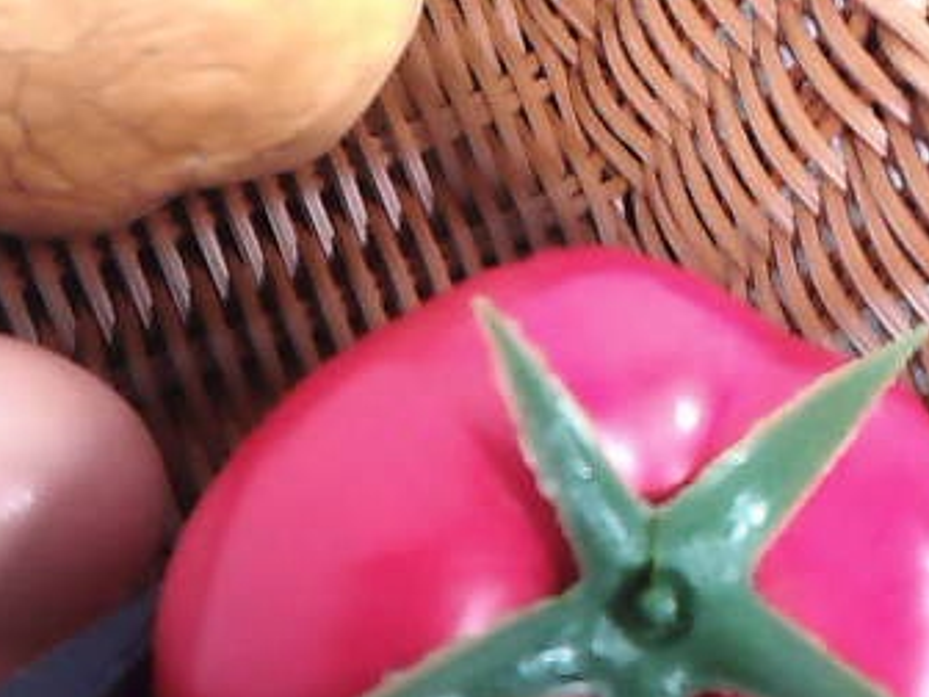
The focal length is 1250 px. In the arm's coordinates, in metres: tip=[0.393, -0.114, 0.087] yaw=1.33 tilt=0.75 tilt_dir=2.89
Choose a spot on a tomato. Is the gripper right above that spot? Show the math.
Tomato: pixel (590, 643)
Spot straight below the gripper: (592, 610)
Error right in the image: about -0.001 m
Error up in the image: about -0.005 m
Image right, in the arm's axes = (cos(yaw), sin(yaw)) = (cos(1.33), sin(1.33)) = (0.238, 0.971)
Image up, in the arm's axes = (-sin(yaw), cos(yaw)) = (-0.971, 0.238)
Move = error right * image right + error up * image up = -0.001 * (0.238, 0.971) + (-0.005) * (-0.971, 0.238) = (0.005, -0.002) m
Goal = tip + move = (0.393, -0.114) + (0.005, -0.002) = (0.398, -0.116) m
Distance to move = sqrt(0.005^2 + (-0.002)^2) = 0.005 m
Lined up (within 0.02 m)? 0.005 < 0.02, so yes
